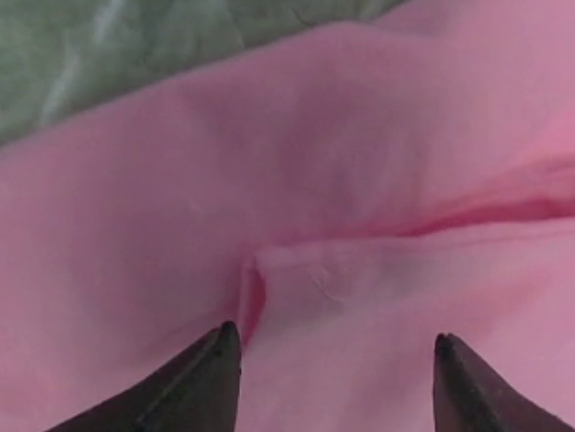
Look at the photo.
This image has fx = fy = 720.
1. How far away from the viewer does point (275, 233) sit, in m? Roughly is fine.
approx. 0.17 metres
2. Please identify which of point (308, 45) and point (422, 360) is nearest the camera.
point (308, 45)
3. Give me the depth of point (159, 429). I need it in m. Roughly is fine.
approx. 0.10 metres
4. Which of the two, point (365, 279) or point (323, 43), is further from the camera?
point (365, 279)
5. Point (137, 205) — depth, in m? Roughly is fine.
approx. 0.16 metres
